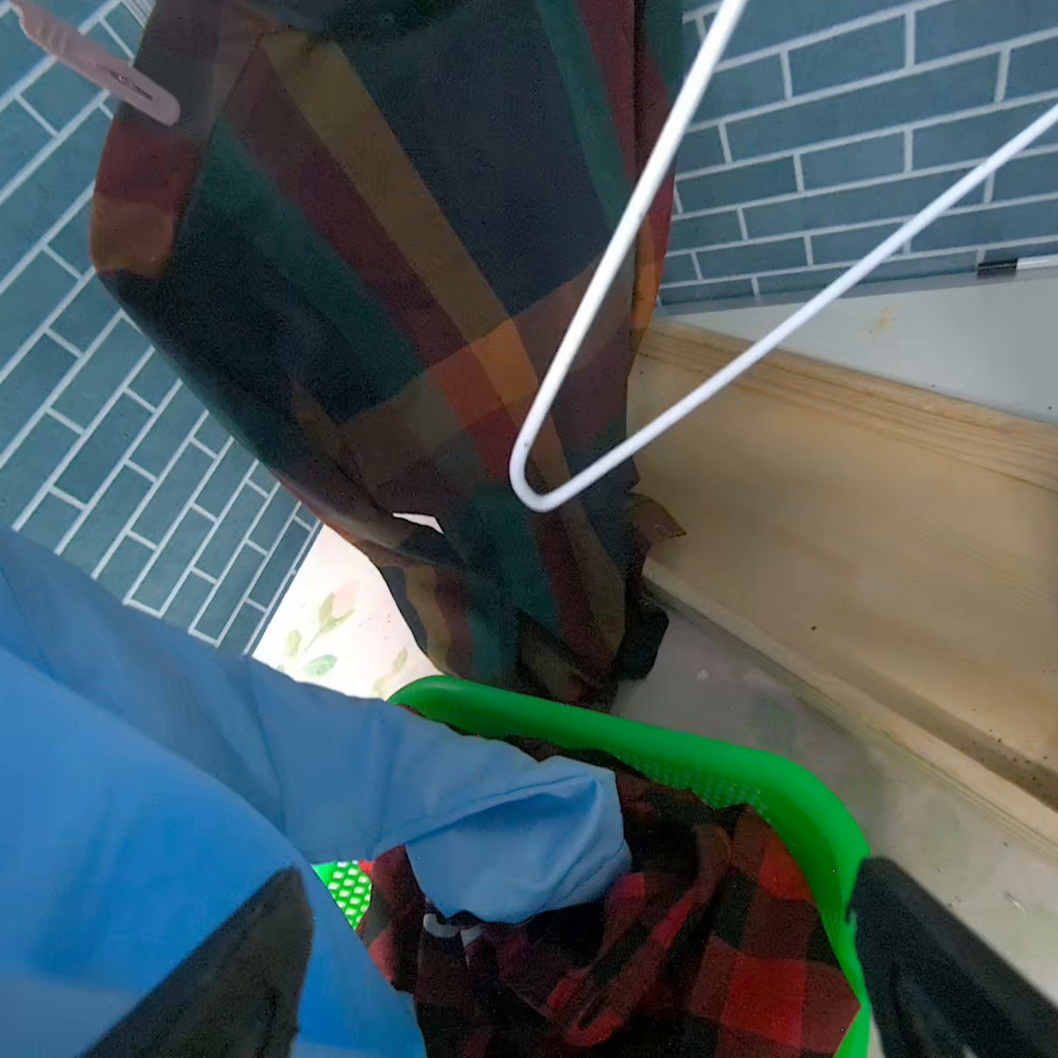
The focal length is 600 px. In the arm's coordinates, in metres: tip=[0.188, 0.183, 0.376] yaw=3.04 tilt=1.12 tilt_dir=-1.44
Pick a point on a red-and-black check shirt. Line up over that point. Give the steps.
Red-and-black check shirt: pixel (721, 962)
Going straight down, the gripper lands at: (800, 959)
Gap right in the image ≈ -0.037 m
Gap up in the image ≈ -0.001 m
Image right, in the arm's axes = (cos(yaw), sin(yaw)) = (cos(3.04), sin(3.04)) = (-0.995, 0.101)
Image up, in the arm's axes = (-sin(yaw), cos(yaw)) = (-0.101, -0.995)
Move = gap right × image right + gap up × image up = -0.037 × (-0.995, 0.101) + (-0.001) × (-0.101, -0.995) = (0.037, -0.003) m
Goal = tip + move = (0.188, 0.183) + (0.037, -0.003) = (0.225, 0.180) m
Length of the move = √(0.037² + (-0.003)²) = 0.037 m
Lined up before the move (within 0.02 m)? 0.037 ≥ 0.02, so no
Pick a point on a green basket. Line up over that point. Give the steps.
Green basket: pixel (813, 816)
Going straight down, the gripper lands at: (800, 959)
Gap right in the image ≈ 0.019 m
Gap up in the image ≈ 0.062 m
Image right, in the arm's axes = (cos(yaw), sin(yaw)) = (cos(3.04), sin(3.04)) = (-0.995, 0.101)
Image up, in the arm's axes = (-sin(yaw), cos(yaw)) = (-0.101, -0.995)
Move = gap right × image right + gap up × image up = 0.019 × (-0.995, 0.101) + 0.062 × (-0.101, -0.995) = (-0.025, -0.060) m
Goal = tip + move = (0.188, 0.183) + (-0.025, -0.060) = (0.163, 0.123) m
Length of the move = √((-0.025)² + (-0.060)²) = 0.065 m
Lined up before the move (within 0.02 m)? 0.065 ≥ 0.02, so no
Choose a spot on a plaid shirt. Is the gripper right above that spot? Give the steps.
Plaid shirt: pixel (372, 319)
Going straight down, the gripper lands at: (800, 959)
Gap right in the image ≈ -0.174 m
Gap up in the image ≈ 0.319 m
Image right, in the arm's axes = (cos(yaw), sin(yaw)) = (cos(3.04), sin(3.04)) = (-0.995, 0.101)
Image up, in the arm's axes = (-sin(yaw), cos(yaw)) = (-0.101, -0.995)
Move = gap right × image right + gap up × image up = -0.174 × (-0.995, 0.101) + 0.319 × (-0.101, -0.995) = (0.141, -0.335) m
Goal = tip + move = (0.188, 0.183) + (0.141, -0.335) = (0.329, -0.152) m
Length of the move = √(0.141² + (-0.335)²) = 0.363 m
Lined up (within 0.02 m)? 0.363 ≥ 0.02, so no
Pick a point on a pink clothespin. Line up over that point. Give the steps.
Pink clothespin: pixel (108, 67)
Going straight down, the gripper lands at: (800, 959)
Gap right in the image ≈ -0.194 m
Gap up in the image ≈ 0.310 m
Image right, in the arm's axes = (cos(yaw), sin(yaw)) = (cos(3.04), sin(3.04)) = (-0.995, 0.101)
Image up, in the arm's axes = (-sin(yaw), cos(yaw)) = (-0.101, -0.995)
Move = gap right × image right + gap up × image up = -0.194 × (-0.995, 0.101) + 0.310 × (-0.101, -0.995) = (0.162, -0.328) m
Goal = tip + move = (0.188, 0.183) + (0.162, -0.328) = (0.350, -0.145) m
Length of the move = √(0.162² + (-0.328)²) = 0.366 m
Lined up before the move (within 0.02 m)? 0.366 ≥ 0.02, so no
